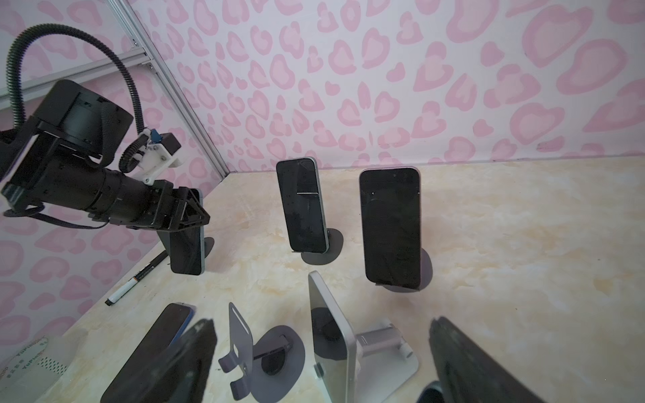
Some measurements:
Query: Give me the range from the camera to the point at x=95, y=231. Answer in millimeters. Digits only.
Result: 581
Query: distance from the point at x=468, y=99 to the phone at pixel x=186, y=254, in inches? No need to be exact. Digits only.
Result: 23
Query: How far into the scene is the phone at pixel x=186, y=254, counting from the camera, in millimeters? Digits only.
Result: 384
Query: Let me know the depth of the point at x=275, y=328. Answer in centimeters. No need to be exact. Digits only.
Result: 34
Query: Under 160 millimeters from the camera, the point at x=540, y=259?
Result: no
